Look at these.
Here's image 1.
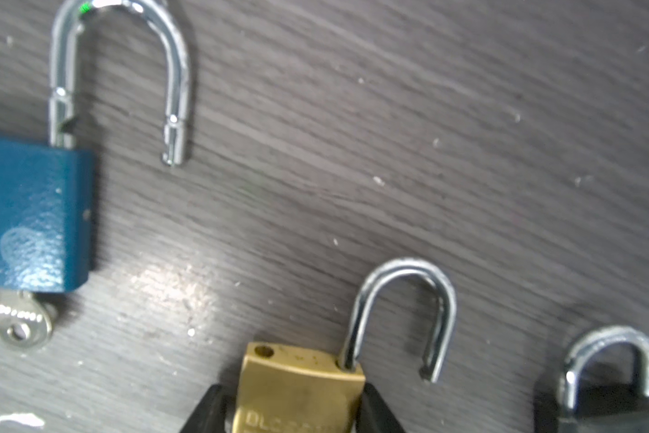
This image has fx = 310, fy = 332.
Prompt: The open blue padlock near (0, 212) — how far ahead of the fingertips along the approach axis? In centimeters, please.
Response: 0.5 cm

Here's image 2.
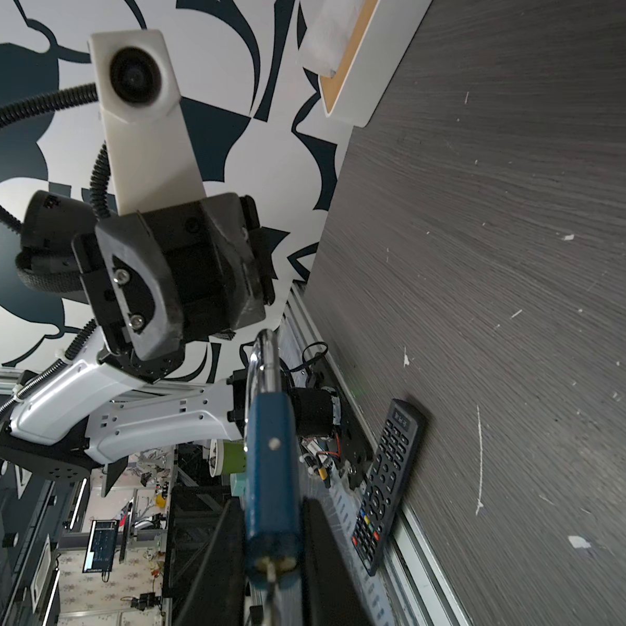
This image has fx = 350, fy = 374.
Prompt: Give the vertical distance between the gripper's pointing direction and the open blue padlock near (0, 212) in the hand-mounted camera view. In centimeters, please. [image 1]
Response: 5.7 cm up

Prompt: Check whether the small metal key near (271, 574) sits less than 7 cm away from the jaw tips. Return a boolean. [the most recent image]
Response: true

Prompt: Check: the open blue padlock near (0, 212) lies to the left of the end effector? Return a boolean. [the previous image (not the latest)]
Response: true

